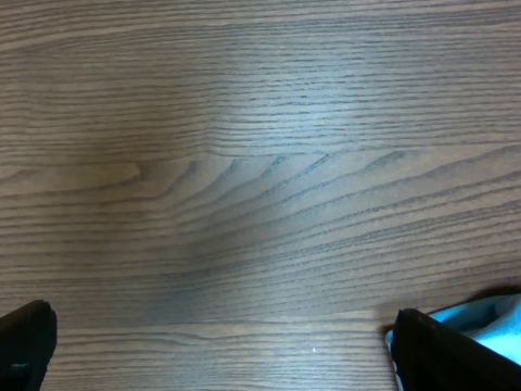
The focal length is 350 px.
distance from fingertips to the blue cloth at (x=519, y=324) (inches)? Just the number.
10.3
